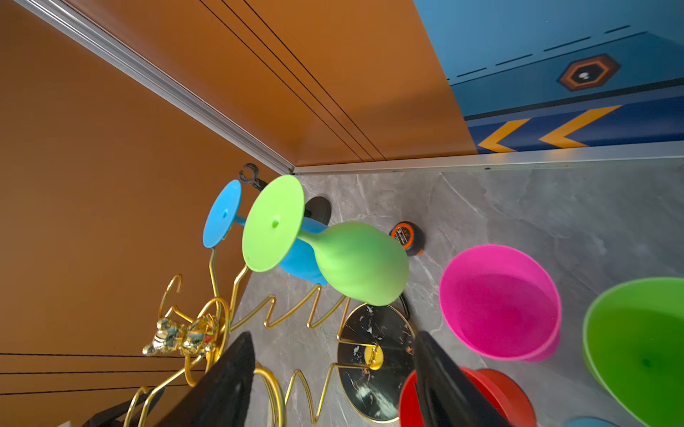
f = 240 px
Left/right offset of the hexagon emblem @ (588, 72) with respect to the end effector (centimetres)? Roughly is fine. 28 cm to the right
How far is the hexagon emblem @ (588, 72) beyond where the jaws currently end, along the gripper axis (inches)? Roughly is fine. 9 in
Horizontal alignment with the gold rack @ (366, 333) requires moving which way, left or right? right
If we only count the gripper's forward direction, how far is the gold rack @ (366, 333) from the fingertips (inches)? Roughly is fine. 8 in
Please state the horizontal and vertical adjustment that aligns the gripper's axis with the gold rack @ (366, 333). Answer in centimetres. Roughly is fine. 5 cm to the right, then 27 cm down
